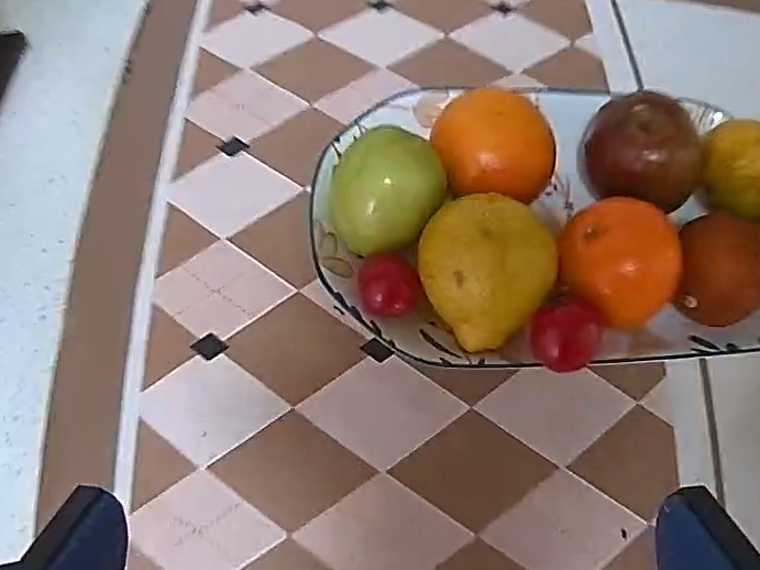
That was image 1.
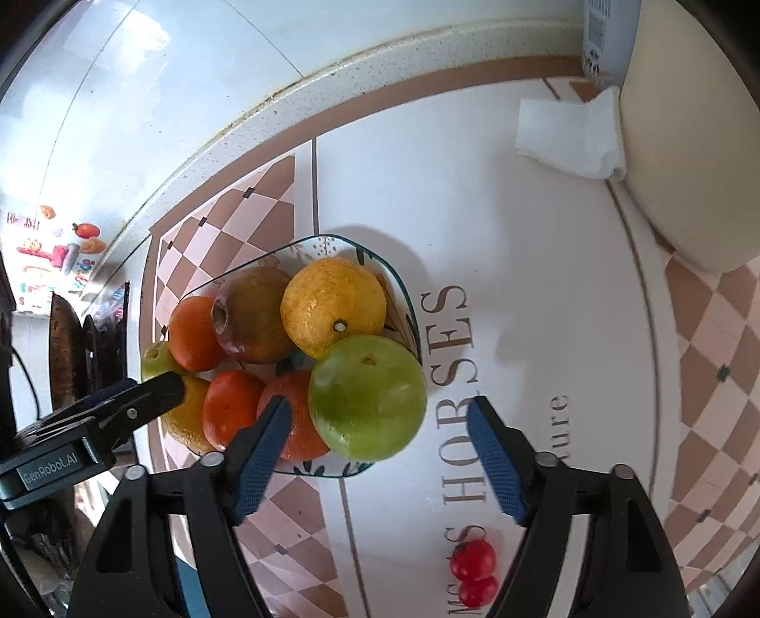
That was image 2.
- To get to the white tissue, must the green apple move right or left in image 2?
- Right.
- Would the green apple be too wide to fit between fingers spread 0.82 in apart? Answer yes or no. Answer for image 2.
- Yes.
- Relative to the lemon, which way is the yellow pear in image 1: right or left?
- Left.
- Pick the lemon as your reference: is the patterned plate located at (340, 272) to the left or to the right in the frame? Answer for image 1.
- Left.
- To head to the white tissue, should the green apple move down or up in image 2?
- Up.
